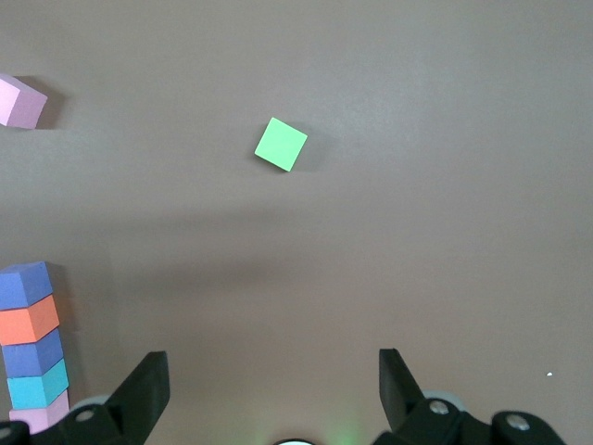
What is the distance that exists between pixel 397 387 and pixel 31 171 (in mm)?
705

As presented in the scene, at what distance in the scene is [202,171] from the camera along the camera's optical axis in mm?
606

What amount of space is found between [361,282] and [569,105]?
45.2 centimetres

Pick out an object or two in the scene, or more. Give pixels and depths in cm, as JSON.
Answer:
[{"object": "green cube", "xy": [281, 145], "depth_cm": 54.0}]

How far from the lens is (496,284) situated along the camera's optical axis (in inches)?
25.26

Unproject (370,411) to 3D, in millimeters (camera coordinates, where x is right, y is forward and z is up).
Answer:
(138, 687, -361)

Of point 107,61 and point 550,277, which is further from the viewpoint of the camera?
point 550,277

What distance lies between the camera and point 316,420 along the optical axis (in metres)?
0.691

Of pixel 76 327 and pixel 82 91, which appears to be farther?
pixel 76 327

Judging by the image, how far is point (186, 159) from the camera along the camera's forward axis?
0.602 metres

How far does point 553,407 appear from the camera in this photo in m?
0.685

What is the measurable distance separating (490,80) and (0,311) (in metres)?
0.879

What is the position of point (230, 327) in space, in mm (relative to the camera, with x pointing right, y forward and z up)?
(-125, 657, -190)

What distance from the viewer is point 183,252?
2.071 feet

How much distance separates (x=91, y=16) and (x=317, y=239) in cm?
51.2

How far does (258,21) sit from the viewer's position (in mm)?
564

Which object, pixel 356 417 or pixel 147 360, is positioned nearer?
pixel 147 360

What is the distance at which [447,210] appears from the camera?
618mm
